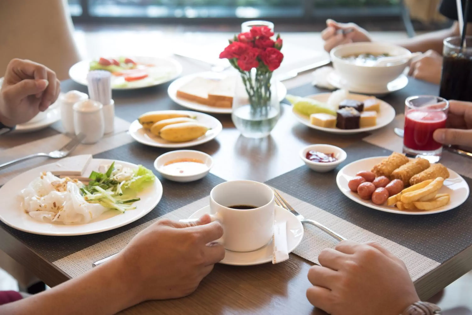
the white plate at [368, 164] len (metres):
0.207
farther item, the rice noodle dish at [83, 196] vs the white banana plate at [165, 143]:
white banana plate
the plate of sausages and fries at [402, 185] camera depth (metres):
1.159
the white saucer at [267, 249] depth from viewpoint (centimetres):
102.4
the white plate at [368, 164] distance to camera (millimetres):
1245
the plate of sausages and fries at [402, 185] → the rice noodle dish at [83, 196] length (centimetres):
47.9
